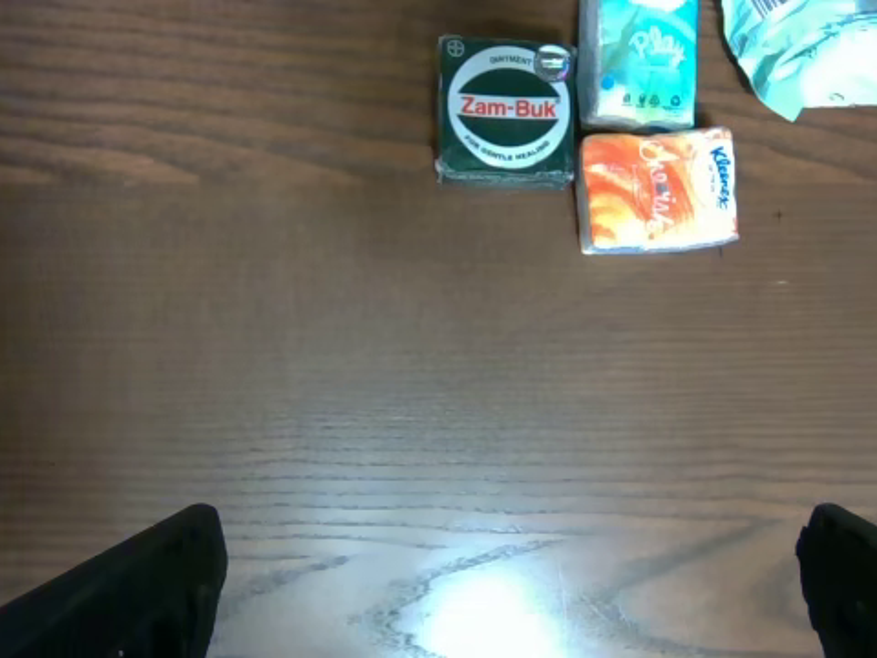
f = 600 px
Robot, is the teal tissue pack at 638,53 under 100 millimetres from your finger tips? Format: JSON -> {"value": false}
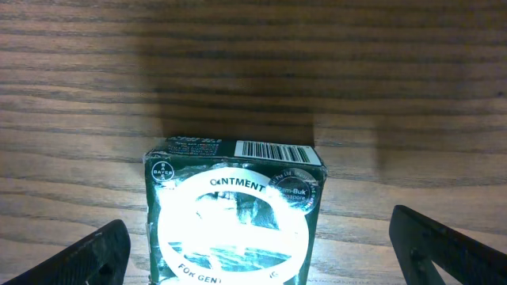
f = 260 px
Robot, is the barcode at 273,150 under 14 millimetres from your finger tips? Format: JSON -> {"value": false}
